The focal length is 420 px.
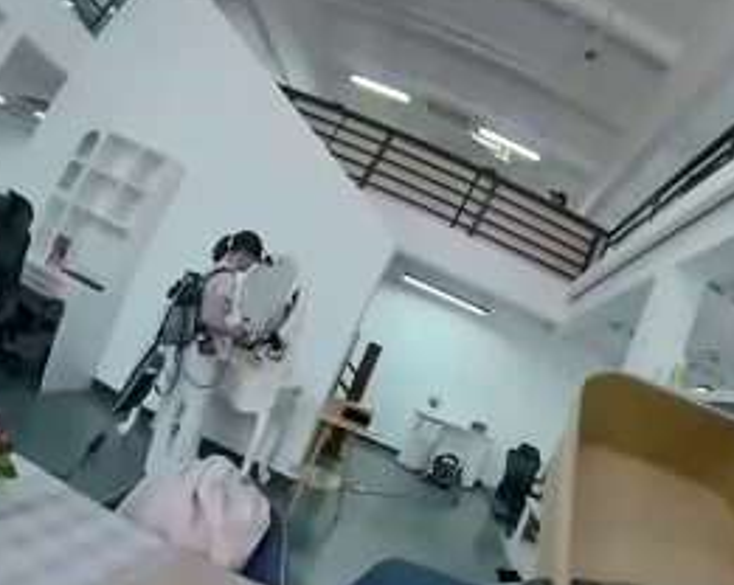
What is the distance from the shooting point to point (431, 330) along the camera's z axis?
552.9cm

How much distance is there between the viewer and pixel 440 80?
713.8 centimetres

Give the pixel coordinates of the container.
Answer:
[679, 555]

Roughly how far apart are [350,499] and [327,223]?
220.1 centimetres

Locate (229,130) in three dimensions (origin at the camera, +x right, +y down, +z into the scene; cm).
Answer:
(-114.2, -128.7, 362.9)

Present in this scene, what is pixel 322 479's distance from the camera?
279.7cm

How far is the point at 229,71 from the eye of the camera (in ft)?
12.217

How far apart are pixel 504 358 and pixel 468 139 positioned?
425.3 cm

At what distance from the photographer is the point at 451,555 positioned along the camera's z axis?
107.78 inches

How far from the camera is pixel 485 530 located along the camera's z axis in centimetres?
353.3

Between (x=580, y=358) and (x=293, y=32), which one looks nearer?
(x=580, y=358)

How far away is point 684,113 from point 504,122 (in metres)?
3.467

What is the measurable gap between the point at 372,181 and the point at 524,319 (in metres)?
2.576

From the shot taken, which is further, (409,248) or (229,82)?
(409,248)

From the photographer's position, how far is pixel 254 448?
2.841 m

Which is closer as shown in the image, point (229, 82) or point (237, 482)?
point (237, 482)

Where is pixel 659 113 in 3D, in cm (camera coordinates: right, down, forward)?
(338.8, -246.3, 441.0)

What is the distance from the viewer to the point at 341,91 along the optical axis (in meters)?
7.824
